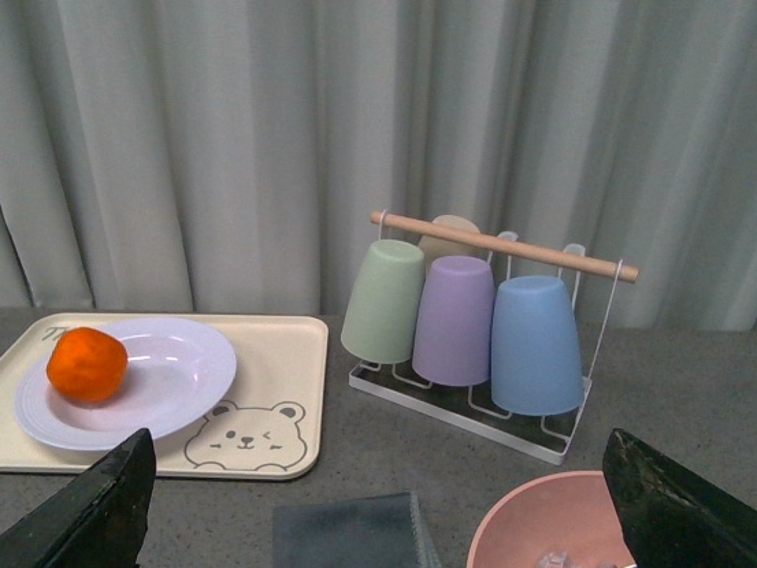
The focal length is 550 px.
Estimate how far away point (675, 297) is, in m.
0.712
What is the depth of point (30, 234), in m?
0.693
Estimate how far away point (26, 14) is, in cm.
58.6
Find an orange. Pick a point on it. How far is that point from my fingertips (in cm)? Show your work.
Where the fingertips would meet: pixel (366, 442), depth ≈ 10.0 cm
Orange: pixel (86, 364), depth ≈ 53.6 cm
Forward = object depth − fingertip depth = 53.6 − 10.0 = 43.6 cm
Right of the fingertips ≈ -24.2 cm
Down from the fingertips ≈ 2.1 cm
Straight-line distance = √(forward² + right² + down²) = √(43.6² + (-24.2)² + 2.1²) = 49.9 cm
